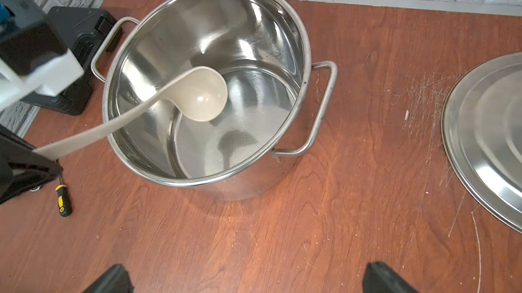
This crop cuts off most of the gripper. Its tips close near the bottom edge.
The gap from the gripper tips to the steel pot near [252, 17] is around 34.7 centimetres.
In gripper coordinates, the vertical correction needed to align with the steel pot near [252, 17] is 7.4 centimetres up.
